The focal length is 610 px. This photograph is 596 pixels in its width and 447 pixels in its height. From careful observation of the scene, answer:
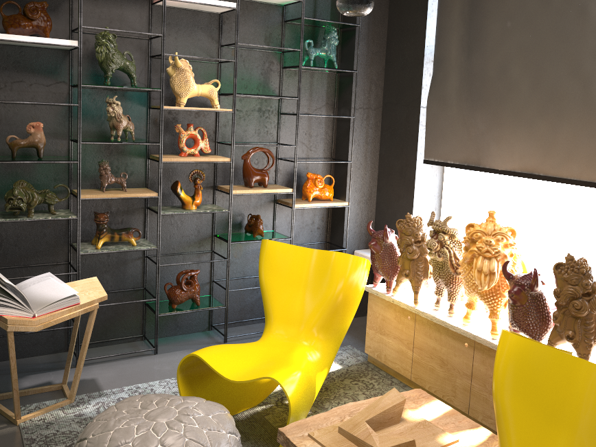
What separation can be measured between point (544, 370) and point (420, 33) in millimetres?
2890

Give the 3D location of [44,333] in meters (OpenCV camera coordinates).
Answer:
(-1.62, 0.70, 3.91)

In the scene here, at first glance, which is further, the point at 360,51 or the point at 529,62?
the point at 360,51

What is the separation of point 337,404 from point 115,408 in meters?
1.33

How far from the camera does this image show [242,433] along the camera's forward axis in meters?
3.13

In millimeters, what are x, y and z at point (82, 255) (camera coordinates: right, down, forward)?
(-1404, 209, 3936)

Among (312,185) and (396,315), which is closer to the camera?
(396,315)

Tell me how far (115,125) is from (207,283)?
1.38 m

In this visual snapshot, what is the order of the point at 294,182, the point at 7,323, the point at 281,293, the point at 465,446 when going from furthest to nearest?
the point at 294,182 → the point at 281,293 → the point at 7,323 → the point at 465,446

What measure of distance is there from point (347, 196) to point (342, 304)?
1563mm

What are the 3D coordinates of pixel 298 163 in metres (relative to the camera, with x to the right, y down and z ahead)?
(0.00, -0.46, 4.65)

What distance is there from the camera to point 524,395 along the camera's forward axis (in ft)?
6.99

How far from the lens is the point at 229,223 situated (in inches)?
163

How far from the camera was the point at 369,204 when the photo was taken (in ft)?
15.9

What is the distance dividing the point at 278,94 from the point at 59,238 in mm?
1834

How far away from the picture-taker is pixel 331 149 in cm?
478

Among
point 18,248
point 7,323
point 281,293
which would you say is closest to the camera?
point 7,323

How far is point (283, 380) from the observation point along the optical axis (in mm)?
2809

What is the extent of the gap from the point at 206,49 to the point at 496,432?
2.93 metres

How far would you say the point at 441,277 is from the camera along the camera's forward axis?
3451mm

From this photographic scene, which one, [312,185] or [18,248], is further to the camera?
[312,185]

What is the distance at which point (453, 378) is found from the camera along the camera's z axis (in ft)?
11.2

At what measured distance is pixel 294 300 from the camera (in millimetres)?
3415
